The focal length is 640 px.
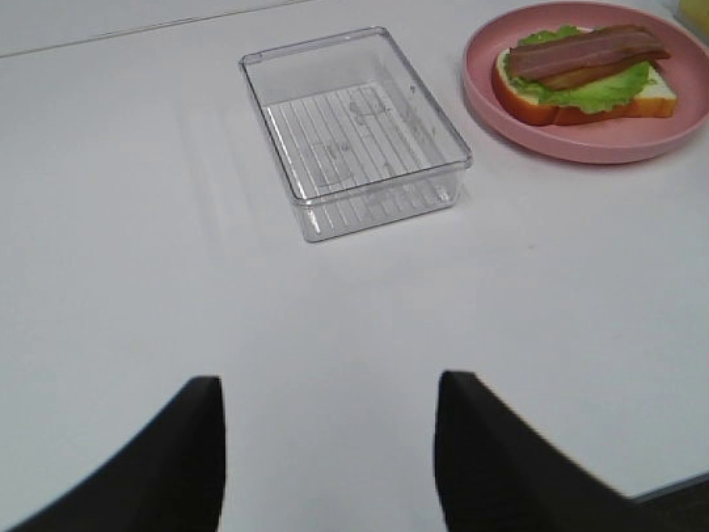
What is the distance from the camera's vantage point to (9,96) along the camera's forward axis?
0.595 m

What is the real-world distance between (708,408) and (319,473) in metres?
0.229

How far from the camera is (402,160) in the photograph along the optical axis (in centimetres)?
53.1

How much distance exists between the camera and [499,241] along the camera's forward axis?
0.474m

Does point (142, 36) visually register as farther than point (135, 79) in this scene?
Yes

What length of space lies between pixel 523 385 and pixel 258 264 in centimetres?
19.7

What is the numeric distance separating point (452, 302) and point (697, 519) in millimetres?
180

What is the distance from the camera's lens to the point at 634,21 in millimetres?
604

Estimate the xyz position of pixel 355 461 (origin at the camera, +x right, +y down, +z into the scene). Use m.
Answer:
(0.001, 0.111, 0.370)

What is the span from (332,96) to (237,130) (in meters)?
0.094

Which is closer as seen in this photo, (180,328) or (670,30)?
(180,328)

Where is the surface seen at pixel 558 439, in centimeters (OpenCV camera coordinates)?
(11.6, 9.8, 37.8)

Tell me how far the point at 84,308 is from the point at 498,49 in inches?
16.99

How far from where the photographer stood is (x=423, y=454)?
1.222ft

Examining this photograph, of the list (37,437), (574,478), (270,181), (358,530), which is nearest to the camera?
(574,478)

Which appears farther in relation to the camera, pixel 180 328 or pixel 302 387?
pixel 180 328

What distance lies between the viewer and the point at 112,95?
595 mm

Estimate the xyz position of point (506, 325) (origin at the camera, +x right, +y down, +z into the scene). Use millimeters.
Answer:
(99, 39, 428)

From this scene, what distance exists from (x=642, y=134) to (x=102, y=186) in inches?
17.31

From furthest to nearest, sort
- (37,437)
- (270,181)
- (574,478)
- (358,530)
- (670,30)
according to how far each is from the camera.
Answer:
(670,30)
(270,181)
(37,437)
(358,530)
(574,478)

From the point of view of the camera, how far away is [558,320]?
1.412 feet

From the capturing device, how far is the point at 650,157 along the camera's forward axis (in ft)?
1.727

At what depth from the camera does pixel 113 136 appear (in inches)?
21.91
